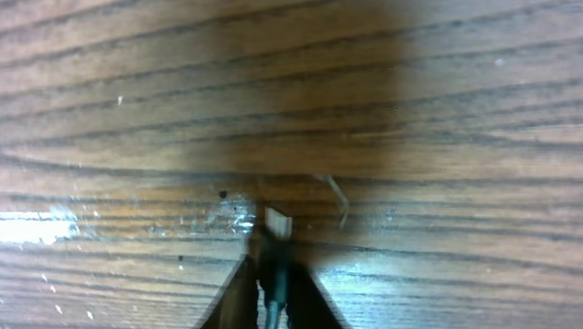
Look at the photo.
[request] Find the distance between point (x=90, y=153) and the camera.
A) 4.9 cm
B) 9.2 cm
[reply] B) 9.2 cm
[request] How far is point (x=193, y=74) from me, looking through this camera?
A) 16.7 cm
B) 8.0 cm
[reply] B) 8.0 cm
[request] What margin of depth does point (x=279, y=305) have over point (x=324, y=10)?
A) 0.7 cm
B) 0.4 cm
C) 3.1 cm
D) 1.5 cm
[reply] C) 3.1 cm
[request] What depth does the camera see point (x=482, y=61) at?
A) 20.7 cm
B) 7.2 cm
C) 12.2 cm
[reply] B) 7.2 cm
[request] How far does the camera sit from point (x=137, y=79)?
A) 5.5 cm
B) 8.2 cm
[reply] B) 8.2 cm
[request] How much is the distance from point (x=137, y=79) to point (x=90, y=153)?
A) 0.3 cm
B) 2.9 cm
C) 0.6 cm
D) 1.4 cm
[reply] B) 2.9 cm
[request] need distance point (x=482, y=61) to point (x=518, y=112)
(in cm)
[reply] 1.6 cm
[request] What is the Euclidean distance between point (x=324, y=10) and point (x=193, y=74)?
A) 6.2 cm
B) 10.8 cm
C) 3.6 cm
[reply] C) 3.6 cm
